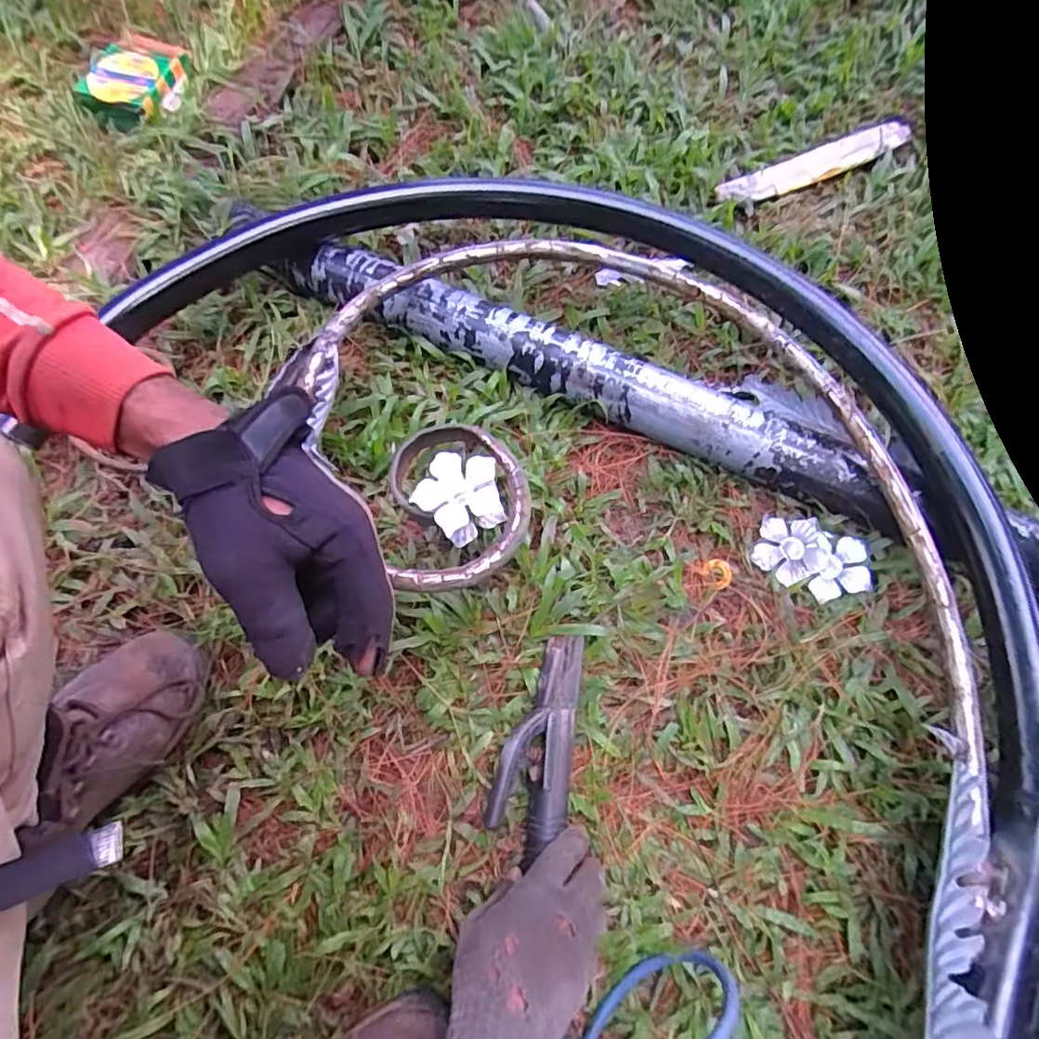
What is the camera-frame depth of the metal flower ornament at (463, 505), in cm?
53.5
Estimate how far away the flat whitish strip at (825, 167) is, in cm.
81.8
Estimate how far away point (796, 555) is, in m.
0.609
